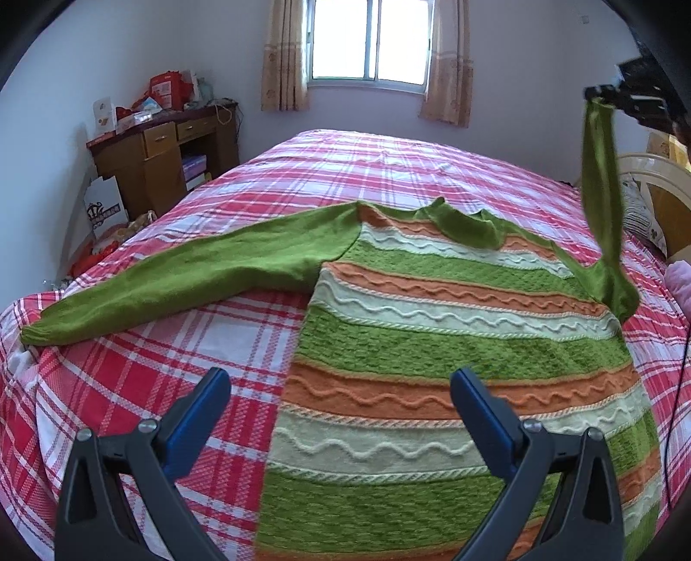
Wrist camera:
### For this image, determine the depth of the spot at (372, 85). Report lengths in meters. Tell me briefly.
It's roughly 1.561m from the lens.

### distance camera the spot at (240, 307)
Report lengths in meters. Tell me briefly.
0.220m, roughly.

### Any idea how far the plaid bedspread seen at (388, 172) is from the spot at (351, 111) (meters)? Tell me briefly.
About 1.602m, straight-line.

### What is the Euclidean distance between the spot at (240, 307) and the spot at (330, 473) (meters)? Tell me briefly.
They're about 0.153m apart.

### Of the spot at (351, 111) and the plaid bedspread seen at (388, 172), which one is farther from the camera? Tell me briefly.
That's the spot at (351, 111).

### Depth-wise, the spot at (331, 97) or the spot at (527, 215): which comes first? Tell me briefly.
the spot at (527, 215)

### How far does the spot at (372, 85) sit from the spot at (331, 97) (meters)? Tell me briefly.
roughly 0.335m

